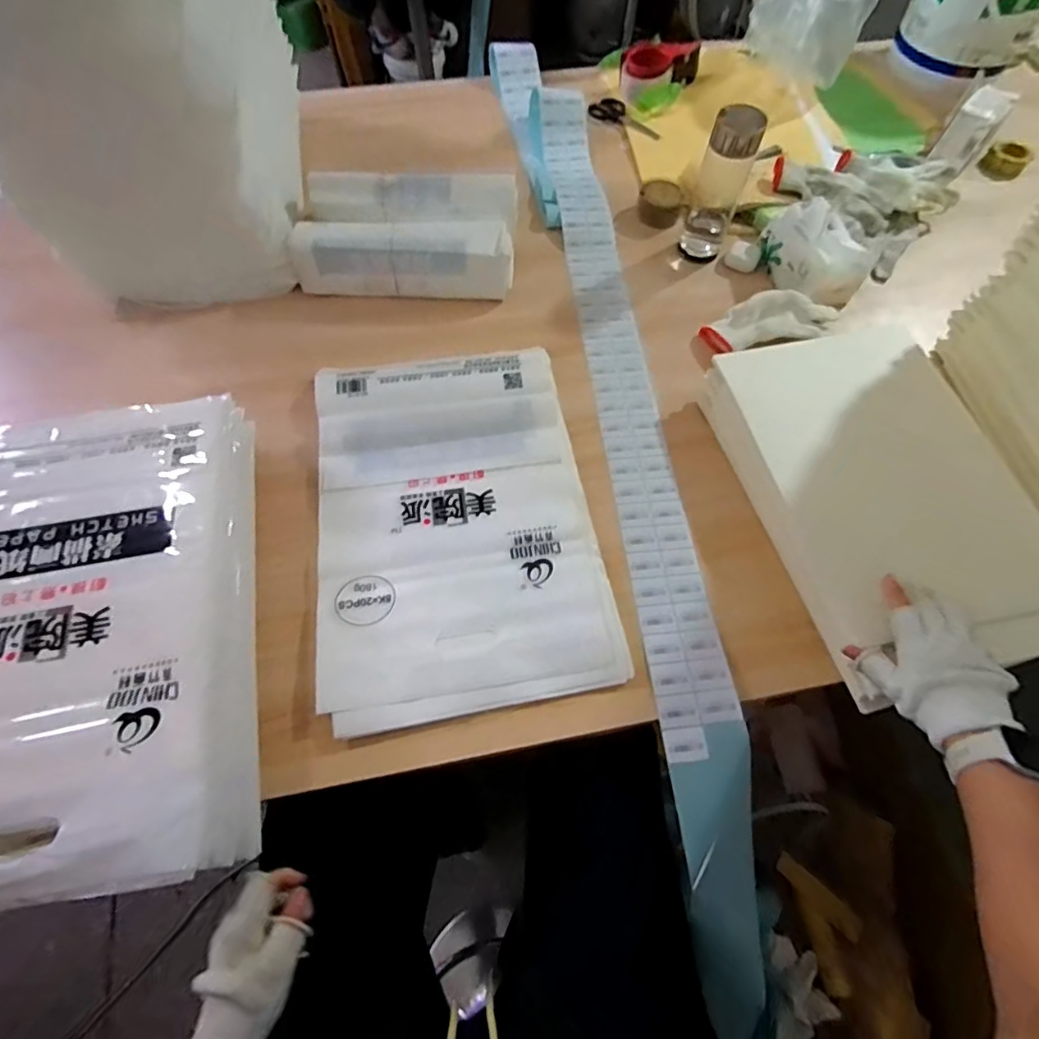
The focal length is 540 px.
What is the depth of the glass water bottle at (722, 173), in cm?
75.0
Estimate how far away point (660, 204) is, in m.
0.837
